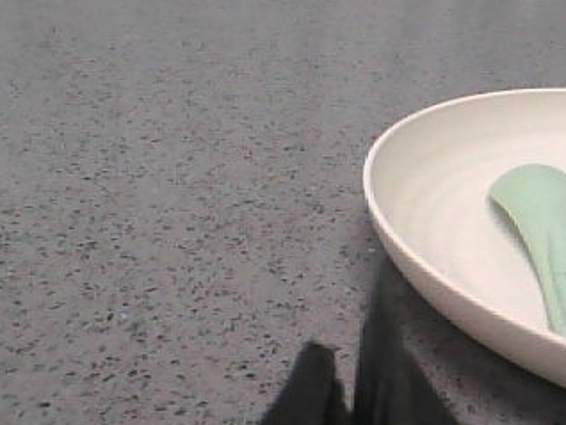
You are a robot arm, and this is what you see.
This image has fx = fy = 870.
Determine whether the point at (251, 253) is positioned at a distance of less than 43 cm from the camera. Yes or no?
yes
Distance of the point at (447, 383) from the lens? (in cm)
about 24.3 cm
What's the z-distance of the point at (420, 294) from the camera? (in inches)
about 10.3 in
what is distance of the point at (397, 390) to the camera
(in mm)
about 102 mm
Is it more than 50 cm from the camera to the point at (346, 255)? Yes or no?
no
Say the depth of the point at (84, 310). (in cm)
about 27.7 cm
